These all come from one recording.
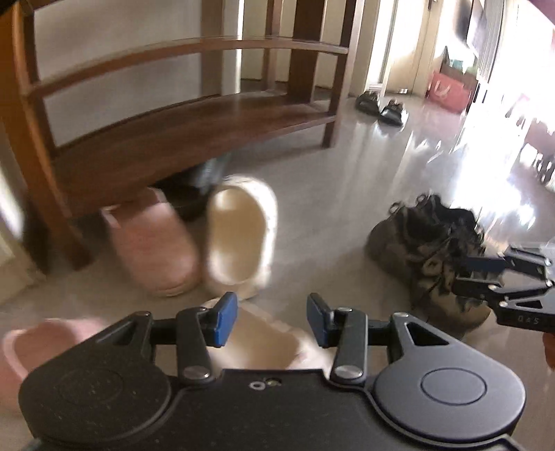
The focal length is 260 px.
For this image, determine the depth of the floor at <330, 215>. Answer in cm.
46.1 cm.
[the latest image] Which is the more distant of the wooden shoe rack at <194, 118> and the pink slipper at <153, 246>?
The wooden shoe rack.
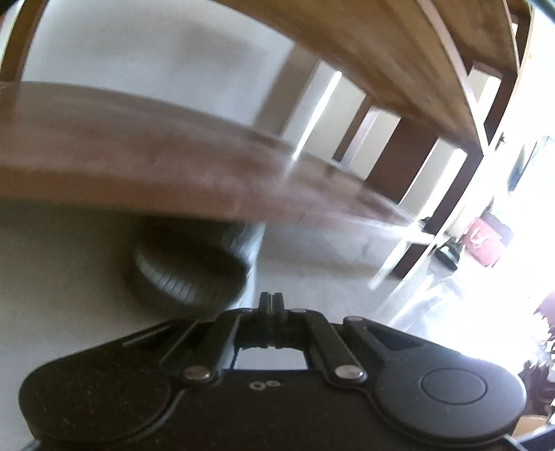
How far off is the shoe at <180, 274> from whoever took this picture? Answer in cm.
16.7 cm.
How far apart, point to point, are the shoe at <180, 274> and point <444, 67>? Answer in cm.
29.2 cm.
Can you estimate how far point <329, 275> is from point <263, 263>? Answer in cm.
9.9 cm.
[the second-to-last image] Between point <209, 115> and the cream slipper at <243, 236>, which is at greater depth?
Point <209, 115>.
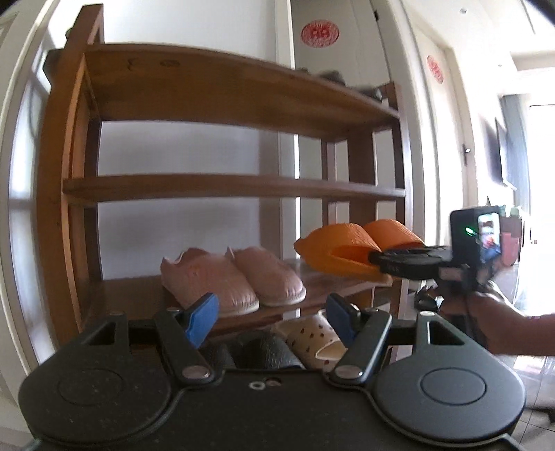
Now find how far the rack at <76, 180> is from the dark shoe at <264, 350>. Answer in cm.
39.2 cm.
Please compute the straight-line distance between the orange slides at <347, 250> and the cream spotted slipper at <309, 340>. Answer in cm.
23.5 cm.
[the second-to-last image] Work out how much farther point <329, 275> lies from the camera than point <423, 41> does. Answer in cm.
19.9 cm.
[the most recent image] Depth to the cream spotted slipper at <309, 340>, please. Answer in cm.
49.0 cm.
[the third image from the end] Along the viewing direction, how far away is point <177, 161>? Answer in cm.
38.7 cm.
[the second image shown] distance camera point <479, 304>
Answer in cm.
61.1 cm.
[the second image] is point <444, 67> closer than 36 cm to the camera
Yes.
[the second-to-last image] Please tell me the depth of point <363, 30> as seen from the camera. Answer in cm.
18.8 cm.
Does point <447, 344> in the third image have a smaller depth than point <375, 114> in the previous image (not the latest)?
Yes.
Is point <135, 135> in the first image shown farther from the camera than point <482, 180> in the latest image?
No.
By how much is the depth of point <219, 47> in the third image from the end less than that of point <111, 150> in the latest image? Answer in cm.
23.6 cm.
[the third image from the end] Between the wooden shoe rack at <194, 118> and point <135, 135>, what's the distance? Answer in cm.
14.1 cm.
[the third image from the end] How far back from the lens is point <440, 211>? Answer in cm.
35.7 cm.
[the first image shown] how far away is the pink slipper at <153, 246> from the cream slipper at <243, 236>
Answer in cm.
13.0 cm.
